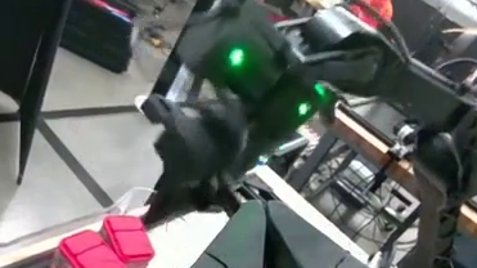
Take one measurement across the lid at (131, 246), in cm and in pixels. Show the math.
Actual size ≈ 4.5 cm
Edges: (112, 247), (151, 245)
Size in the image = √((151 − 112)² + (247 − 245)²) = 39 px
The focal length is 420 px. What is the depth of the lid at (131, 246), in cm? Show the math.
Distance = focal length × actual size ÷ size in the image = 420 × 4.5 ÷ 39 = 48.5 cm
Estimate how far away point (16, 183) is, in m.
1.79
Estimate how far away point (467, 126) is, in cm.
44.1
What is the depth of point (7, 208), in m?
1.66
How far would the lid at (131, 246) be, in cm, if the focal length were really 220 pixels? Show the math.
Distance = focal length × actual size ÷ size in the image = 220 × 4.5 ÷ 39 = 25.4 cm
